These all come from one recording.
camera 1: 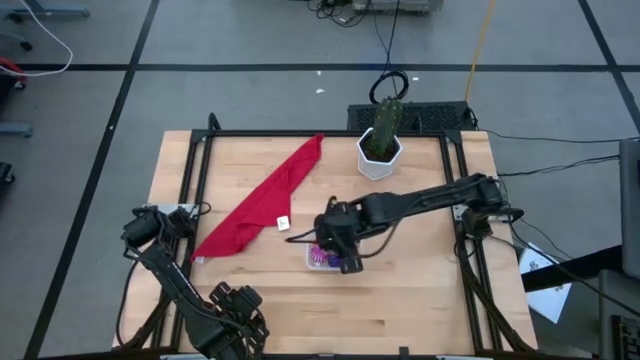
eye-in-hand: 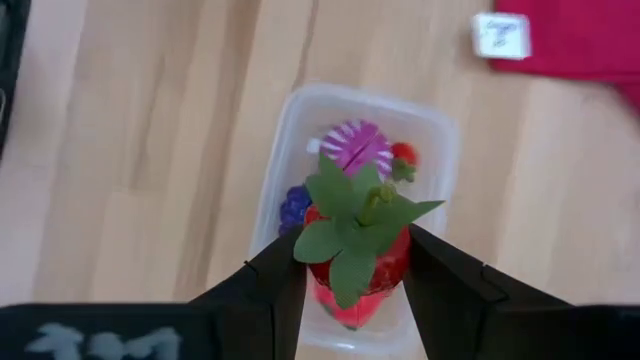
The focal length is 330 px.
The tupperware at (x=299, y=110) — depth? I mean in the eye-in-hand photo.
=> roughly 26.4 cm
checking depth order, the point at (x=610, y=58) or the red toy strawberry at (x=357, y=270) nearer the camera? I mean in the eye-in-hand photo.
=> the red toy strawberry at (x=357, y=270)
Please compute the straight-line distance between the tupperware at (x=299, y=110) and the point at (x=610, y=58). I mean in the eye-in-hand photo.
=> roughly 26.1 cm
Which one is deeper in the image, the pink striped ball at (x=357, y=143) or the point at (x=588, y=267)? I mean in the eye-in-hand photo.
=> the point at (x=588, y=267)
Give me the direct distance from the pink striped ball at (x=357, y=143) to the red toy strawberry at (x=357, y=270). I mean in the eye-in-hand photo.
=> roughly 15.8 cm
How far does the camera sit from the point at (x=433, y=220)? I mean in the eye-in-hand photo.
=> roughly 27.0 cm
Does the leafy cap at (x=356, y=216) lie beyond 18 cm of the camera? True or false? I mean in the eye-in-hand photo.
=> false
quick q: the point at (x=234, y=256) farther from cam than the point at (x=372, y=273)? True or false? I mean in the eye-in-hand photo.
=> true
